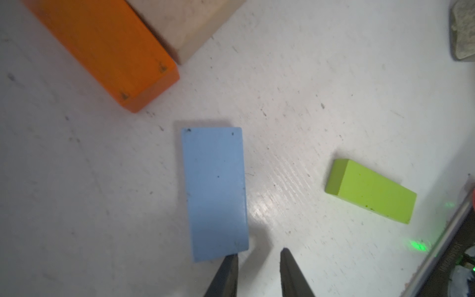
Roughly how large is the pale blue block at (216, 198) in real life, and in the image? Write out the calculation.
Actual size: about 6.0 cm
Edges: (211, 127), (221, 257)
Size in the image = sqrt((221 - 211)^2 + (257 - 127)^2) = 130 px
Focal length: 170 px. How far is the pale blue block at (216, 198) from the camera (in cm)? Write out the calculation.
Depth = focal length * actual size / size in the image = 170 * 6.0 / 130 = 7.8 cm
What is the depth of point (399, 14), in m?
0.12
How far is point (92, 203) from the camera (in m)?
0.07
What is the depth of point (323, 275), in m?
0.12
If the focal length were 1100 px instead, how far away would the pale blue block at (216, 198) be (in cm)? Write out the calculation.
Depth = focal length * actual size / size in the image = 1100 * 6.0 / 130 = 50.8 cm
